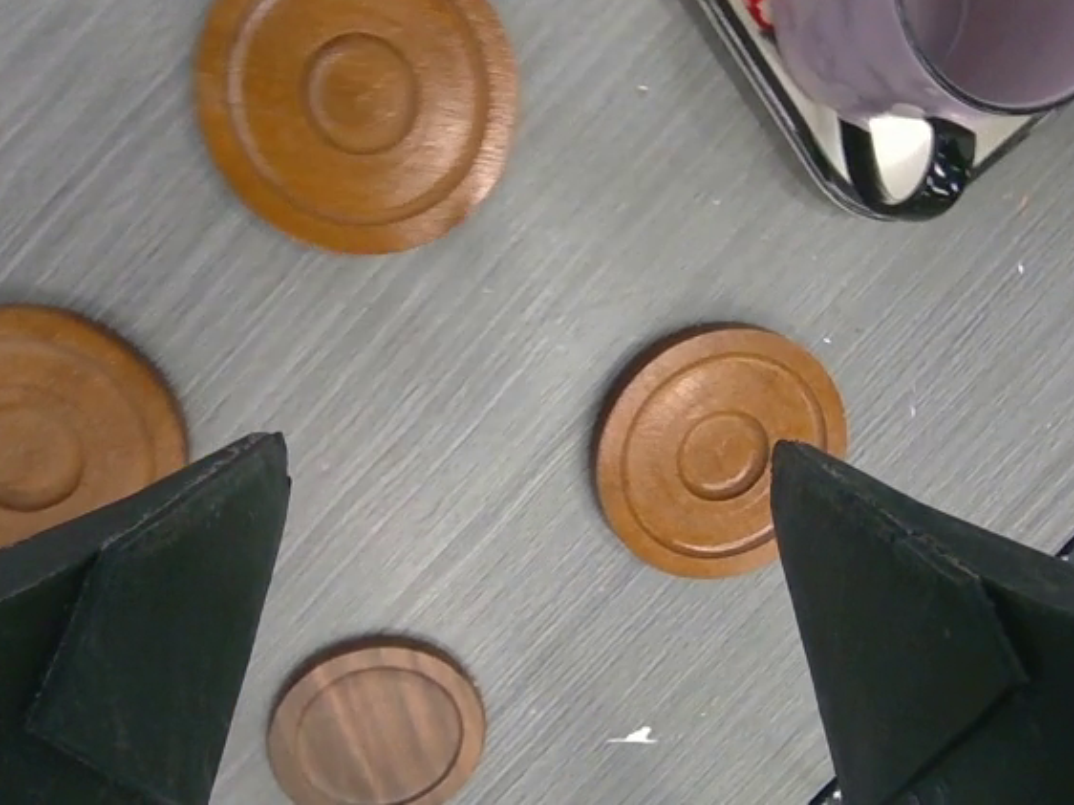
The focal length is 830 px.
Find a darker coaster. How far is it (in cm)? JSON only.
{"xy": [373, 721], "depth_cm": 34.2}
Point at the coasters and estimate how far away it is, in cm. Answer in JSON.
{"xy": [360, 88], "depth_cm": 28.5}
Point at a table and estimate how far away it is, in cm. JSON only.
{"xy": [534, 253], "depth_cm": 31.7}
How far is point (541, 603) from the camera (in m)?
0.352
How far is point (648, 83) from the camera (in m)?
0.310
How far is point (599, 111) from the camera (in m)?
0.309
